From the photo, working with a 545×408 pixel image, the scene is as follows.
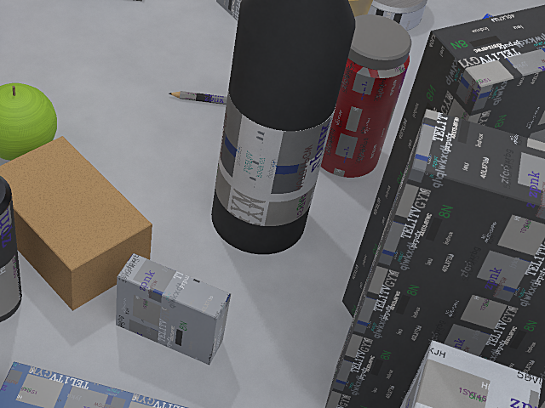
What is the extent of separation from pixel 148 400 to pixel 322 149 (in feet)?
0.81

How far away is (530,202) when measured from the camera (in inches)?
20.75

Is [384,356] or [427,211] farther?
[384,356]

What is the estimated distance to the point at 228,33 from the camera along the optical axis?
3.453 feet

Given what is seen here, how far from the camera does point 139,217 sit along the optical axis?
78.6cm

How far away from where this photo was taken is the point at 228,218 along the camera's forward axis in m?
0.83

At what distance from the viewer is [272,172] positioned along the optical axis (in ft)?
2.52

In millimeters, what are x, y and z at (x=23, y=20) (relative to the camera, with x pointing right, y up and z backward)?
(-268, 198, -1019)

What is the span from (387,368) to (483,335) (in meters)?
0.08

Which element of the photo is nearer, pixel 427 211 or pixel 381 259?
pixel 427 211

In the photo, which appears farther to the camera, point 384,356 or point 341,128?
point 341,128

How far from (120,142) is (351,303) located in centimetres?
28.1

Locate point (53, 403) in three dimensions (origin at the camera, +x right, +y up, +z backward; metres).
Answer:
(-0.158, -0.144, -0.681)

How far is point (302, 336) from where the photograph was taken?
2.616ft

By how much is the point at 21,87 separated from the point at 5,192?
0.20m

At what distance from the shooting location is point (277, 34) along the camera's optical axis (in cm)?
67.5

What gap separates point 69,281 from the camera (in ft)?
2.48
